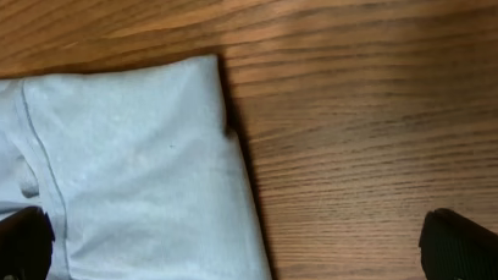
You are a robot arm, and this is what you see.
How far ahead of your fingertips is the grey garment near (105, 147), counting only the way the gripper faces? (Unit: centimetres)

13.7 centimeters

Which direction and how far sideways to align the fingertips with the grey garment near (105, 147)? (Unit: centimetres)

8.2 centimeters to the left

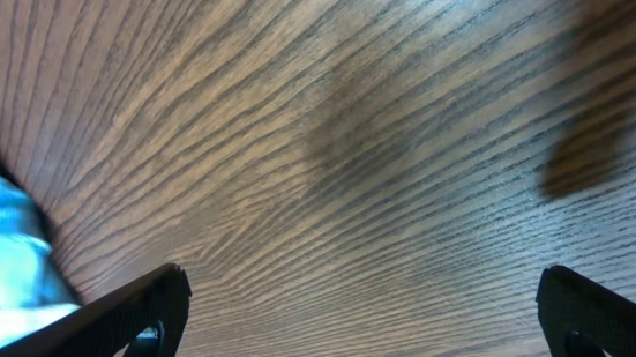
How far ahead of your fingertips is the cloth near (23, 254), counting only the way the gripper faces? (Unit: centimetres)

12.6 centimeters

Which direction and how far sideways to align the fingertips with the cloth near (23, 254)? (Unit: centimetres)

23.2 centimeters to the left

